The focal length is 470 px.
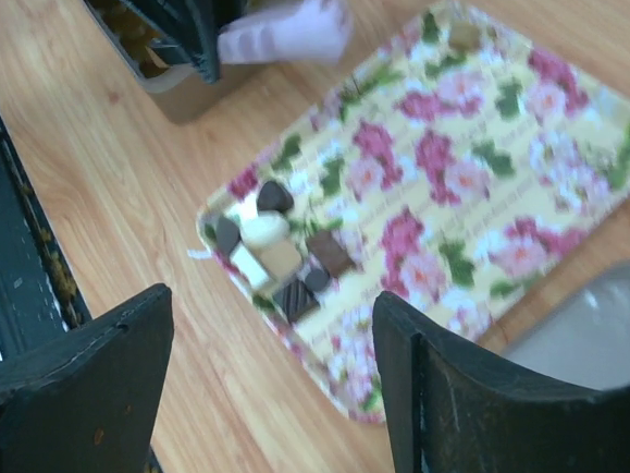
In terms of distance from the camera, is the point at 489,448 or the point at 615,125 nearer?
the point at 489,448

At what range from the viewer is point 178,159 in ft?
1.381

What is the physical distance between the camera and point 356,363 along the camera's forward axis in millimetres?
326

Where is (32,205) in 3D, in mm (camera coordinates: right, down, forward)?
(-278, -31, 442)

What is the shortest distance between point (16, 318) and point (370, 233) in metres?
0.315

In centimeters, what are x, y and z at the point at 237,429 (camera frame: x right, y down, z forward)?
(-5.5, 13.8, 32.8)

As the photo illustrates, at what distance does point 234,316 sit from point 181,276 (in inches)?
2.35

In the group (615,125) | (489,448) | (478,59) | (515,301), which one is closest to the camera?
(489,448)

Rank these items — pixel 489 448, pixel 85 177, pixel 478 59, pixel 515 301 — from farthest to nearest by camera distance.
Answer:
pixel 85 177 > pixel 478 59 > pixel 515 301 > pixel 489 448

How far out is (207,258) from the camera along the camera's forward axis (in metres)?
0.380

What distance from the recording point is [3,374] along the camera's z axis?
0.080 m

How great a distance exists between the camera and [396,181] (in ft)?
1.203

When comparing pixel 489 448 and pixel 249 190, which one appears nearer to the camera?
pixel 489 448

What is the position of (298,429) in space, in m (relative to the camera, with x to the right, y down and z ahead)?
(-0.012, 0.133, 0.321)

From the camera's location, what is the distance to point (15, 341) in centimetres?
38.6

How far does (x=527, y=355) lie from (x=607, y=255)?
0.089 m

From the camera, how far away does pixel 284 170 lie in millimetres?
391

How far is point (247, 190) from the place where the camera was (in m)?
0.390

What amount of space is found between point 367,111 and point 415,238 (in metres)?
0.119

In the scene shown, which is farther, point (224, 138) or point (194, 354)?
point (224, 138)

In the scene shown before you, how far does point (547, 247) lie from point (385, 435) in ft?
0.554

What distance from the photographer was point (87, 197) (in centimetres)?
42.6

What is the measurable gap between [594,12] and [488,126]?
137 millimetres
